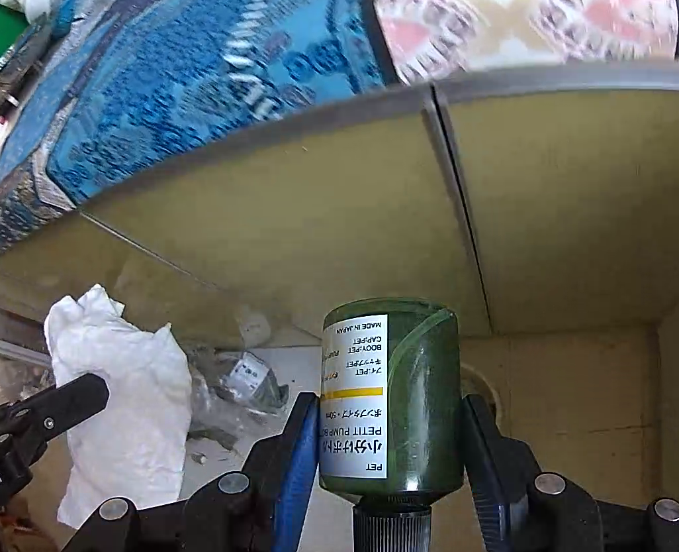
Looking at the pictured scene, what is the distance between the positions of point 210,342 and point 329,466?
868 millimetres

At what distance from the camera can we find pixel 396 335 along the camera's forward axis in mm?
99

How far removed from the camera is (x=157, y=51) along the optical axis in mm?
218

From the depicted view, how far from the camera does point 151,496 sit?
173mm

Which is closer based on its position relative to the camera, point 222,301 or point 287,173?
point 287,173

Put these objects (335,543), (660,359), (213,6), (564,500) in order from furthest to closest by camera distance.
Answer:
(335,543), (660,359), (213,6), (564,500)

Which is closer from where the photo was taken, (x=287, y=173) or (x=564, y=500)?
(x=564, y=500)

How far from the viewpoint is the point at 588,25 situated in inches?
4.63

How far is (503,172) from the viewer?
26.1cm

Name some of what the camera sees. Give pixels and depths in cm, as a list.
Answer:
- small green pump bottle (392,398): 9.3 cm

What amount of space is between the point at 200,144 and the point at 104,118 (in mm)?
77

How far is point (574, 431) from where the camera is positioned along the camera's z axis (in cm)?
63.4

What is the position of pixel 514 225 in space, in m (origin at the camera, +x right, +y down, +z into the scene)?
(0.151, -0.046, 0.329)

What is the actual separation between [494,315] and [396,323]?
0.555 metres

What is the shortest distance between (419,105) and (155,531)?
218 millimetres

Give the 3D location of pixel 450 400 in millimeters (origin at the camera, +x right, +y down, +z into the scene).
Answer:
(28, 32, 98)

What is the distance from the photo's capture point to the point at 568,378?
67.2 cm

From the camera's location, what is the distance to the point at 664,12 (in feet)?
0.324
